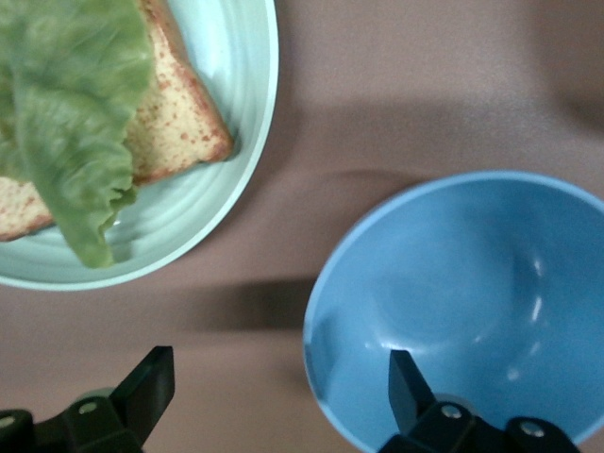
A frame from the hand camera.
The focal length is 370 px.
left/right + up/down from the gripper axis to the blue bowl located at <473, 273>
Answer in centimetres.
The in-plane displacement from the gripper axis to the blue bowl located at <473, 273> amounts to 10 centimetres to the right and 4 centimetres up.

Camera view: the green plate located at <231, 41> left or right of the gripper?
Looks like left.

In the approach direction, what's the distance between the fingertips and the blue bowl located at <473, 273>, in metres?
About 0.03 metres, forward only.

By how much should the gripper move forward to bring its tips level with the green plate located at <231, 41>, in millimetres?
About 6 millimetres, forward only.

